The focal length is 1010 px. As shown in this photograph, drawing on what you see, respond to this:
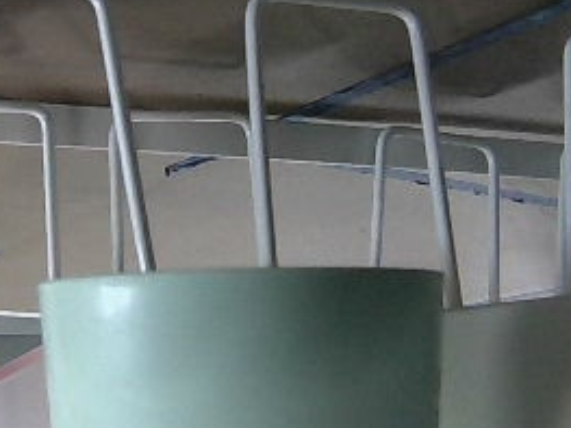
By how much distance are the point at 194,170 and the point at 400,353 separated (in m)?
0.241

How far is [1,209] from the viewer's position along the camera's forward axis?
439 millimetres

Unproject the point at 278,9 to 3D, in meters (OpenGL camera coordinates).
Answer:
(-0.002, 0.053, -0.260)

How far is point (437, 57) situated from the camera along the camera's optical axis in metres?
0.299

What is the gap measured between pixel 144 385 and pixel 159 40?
0.138 m

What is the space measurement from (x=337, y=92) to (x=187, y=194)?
5.06 inches

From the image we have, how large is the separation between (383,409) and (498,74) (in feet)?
0.583

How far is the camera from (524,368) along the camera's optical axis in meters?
0.193

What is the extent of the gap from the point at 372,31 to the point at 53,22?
3.38 inches

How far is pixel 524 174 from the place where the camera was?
0.368 m

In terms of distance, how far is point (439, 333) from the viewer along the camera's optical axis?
0.584 ft

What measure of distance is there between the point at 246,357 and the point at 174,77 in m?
0.161

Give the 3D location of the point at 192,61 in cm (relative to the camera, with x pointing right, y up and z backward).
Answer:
(-2.7, 4.4, -29.0)

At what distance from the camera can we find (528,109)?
35.1cm

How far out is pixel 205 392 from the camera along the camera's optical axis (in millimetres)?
154

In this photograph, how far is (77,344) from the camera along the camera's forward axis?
6.48 inches

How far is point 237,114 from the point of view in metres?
0.331

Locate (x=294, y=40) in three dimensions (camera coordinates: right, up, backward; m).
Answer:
(0.002, 0.048, -0.280)
